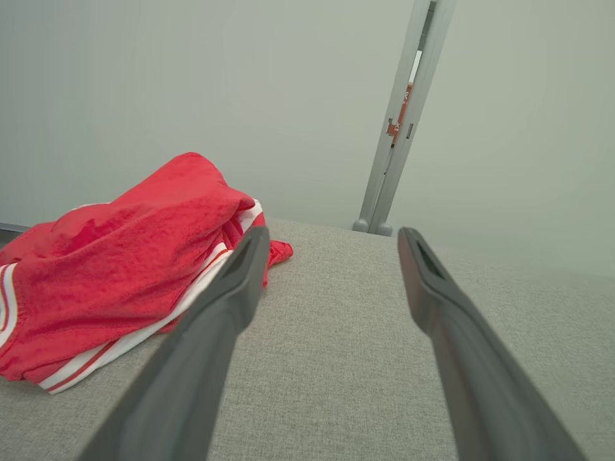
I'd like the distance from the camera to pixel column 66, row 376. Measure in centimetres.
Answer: About 21.5 centimetres.
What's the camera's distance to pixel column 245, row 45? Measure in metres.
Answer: The depth is 0.617 metres.
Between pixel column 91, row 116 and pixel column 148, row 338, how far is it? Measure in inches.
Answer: Close to 25.4 inches.
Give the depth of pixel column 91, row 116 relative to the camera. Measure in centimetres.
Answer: The camera is 68.6 centimetres from pixel column 91, row 116.
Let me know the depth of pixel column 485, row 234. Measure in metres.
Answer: About 0.806 metres from the camera.
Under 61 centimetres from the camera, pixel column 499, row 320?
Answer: Yes.
